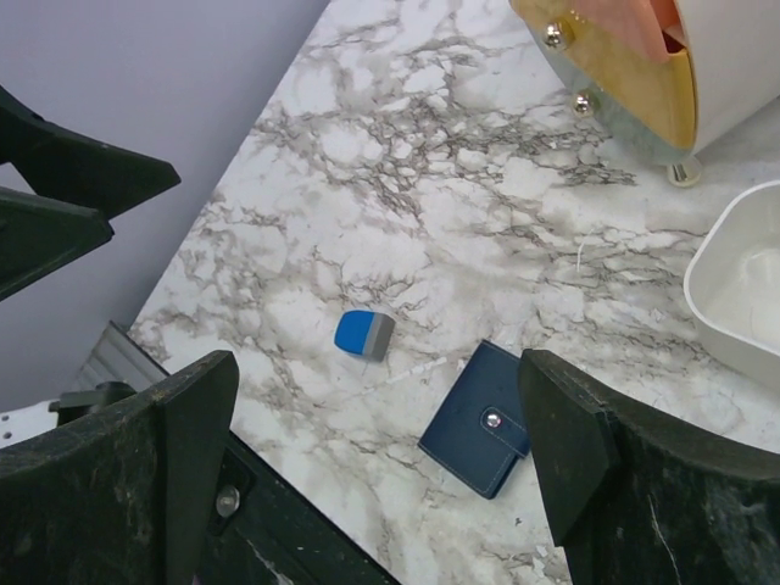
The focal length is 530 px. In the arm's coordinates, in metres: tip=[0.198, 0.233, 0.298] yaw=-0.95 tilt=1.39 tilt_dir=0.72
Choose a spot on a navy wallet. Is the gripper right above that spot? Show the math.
Navy wallet: at (475, 441)
Going straight down, the gripper lands at: (591, 485)
Error right in the image ≈ -0.076 m
Error up in the image ≈ 0.036 m
Image right, in the arm's axes = (cos(yaw), sin(yaw)) = (cos(-0.95), sin(-0.95)) = (0.582, -0.813)
Image up, in the arm's axes = (-sin(yaw), cos(yaw)) = (0.813, 0.582)
Move = error right × image right + error up × image up = -0.076 × (0.582, -0.813) + 0.036 × (0.813, 0.582) = (-0.015, 0.083) m
Goal = tip + move = (0.198, 0.233) + (-0.015, 0.083) = (0.183, 0.316) m
Distance to move = √((-0.015)² + 0.083²) = 0.084 m
Lined up (within 0.02 m)? 0.084 ≥ 0.02, so no
